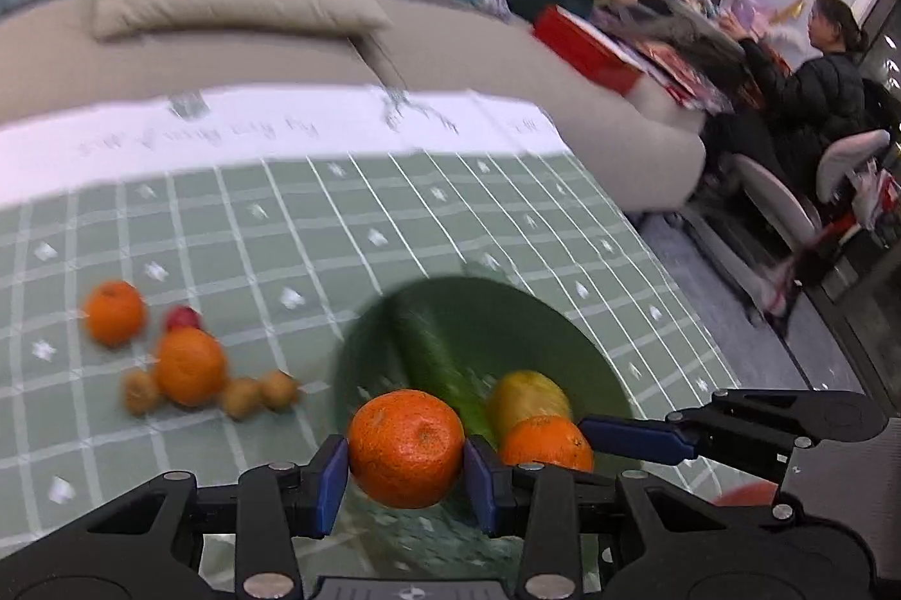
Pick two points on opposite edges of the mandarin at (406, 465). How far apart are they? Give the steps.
Physical size ≈ 4.0 cm
Edges: (406, 389), (406, 509)
Apparent size = 509 − 389 = 120 px
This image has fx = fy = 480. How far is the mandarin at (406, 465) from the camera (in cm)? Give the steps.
Depth = focal length × physical size ÷ apparent size = 480 × 4.0 ÷ 120 = 16.0 cm
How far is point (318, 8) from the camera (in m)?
0.58
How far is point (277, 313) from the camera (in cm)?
34.0
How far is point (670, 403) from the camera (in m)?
0.42
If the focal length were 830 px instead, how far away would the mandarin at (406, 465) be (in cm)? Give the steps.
Depth = focal length × physical size ÷ apparent size = 830 × 4.0 ÷ 120 = 27.7 cm
